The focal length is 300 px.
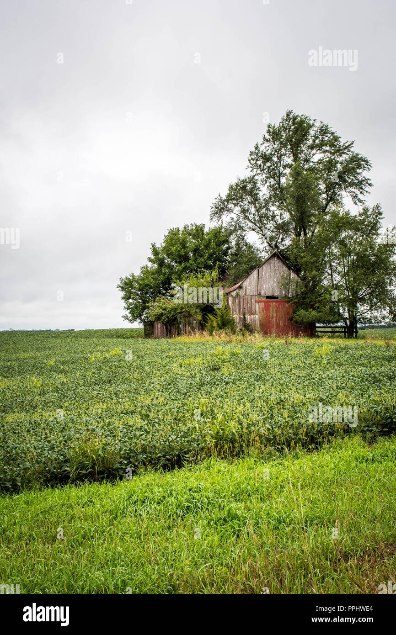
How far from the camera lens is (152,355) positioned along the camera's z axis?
49.3 ft

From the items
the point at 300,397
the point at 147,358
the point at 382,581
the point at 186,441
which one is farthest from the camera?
the point at 147,358

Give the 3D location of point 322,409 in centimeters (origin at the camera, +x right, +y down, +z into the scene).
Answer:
(238, 176, 581)

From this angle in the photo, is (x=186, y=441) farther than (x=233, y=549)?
Yes

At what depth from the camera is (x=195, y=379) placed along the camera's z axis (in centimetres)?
880

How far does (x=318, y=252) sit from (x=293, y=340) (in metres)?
8.23

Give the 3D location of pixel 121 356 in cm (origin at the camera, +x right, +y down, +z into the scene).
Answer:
(-376, 192, 1491)

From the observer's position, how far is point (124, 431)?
16.6ft

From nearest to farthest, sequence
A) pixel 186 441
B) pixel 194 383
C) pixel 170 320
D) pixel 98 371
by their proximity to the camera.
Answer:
pixel 186 441
pixel 194 383
pixel 98 371
pixel 170 320

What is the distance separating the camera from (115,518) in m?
3.18

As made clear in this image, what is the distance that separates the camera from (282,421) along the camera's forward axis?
5258 millimetres

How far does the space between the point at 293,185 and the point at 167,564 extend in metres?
27.7

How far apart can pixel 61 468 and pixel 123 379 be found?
552cm

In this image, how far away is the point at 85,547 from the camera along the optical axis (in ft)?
8.87

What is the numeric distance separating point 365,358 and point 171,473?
31.1 ft

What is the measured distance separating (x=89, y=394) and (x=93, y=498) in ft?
15.8

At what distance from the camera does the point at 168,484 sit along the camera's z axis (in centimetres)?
379

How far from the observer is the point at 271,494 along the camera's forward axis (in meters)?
3.40

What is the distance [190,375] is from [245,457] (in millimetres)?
4972

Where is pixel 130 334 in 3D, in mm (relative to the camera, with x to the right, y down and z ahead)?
(-9051, 2286, 40500)

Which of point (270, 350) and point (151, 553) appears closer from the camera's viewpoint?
point (151, 553)

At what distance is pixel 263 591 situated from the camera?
7.18 ft

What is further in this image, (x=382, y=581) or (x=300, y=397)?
(x=300, y=397)
